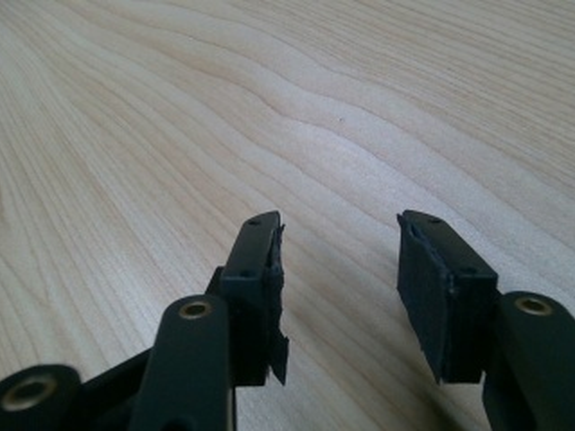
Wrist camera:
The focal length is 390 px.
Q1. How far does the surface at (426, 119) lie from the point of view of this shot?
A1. 13.3 centimeters.

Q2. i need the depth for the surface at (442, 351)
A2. 6.9 centimeters.

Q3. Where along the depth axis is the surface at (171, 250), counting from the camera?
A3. 13.5 centimeters.

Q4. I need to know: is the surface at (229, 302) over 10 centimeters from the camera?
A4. No.

